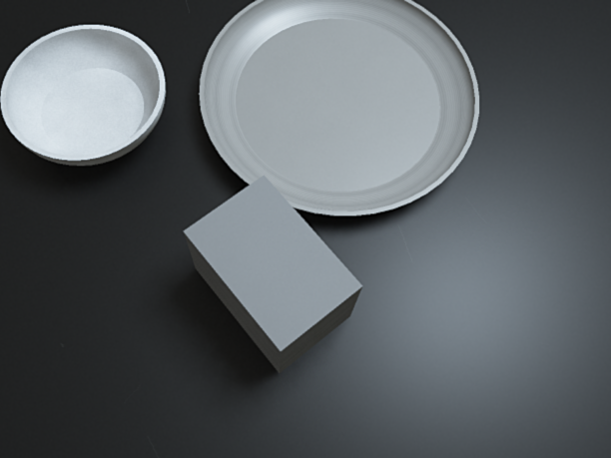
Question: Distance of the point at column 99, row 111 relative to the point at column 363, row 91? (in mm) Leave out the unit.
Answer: 147

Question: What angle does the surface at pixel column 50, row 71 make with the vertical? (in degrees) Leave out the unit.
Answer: 46

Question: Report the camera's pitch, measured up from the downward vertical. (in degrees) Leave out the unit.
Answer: 23

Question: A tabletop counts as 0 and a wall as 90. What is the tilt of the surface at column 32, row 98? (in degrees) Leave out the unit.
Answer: 42

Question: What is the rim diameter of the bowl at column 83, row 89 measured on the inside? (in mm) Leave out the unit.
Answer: 79

